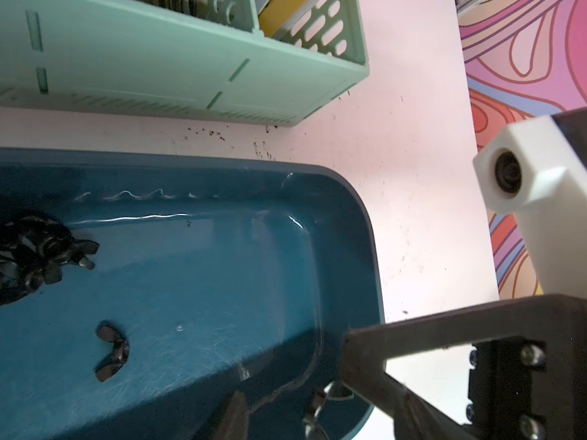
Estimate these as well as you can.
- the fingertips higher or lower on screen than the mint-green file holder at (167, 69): lower
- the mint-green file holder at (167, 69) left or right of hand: left
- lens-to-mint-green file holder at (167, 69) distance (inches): 6
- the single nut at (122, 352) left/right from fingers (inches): left 4
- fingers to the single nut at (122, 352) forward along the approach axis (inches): 2
